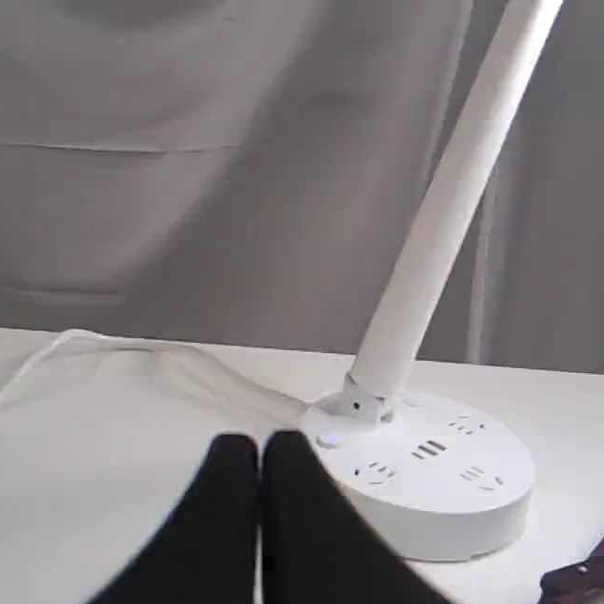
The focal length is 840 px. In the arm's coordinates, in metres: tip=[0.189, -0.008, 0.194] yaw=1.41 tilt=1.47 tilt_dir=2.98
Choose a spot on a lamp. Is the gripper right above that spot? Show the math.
Lamp: at (439, 489)
Where the gripper would land: below the picture
Offset right in the picture ≈ 0.126 m
Offset up in the picture ≈ 0.283 m
Picture right, in the arm's axes = (cos(yaw), sin(yaw)) = (cos(1.41), sin(1.41)) = (0.160, 0.987)
Picture up, in the arm's axes = (-sin(yaw), cos(yaw)) = (-0.987, 0.160)
Move = offset right × picture right + offset up × picture up = 0.126 × (0.160, 0.987) + 0.283 × (-0.987, 0.160) = (-0.259, 0.170) m
New position = tip + move = (0.189, -0.008) + (-0.259, 0.170) = (-0.070, 0.162) m
Distance to move = √((-0.259)² + 0.170²) = 0.310 m
Lined up (within 0.02 m)? 0.310 ≥ 0.02, so no
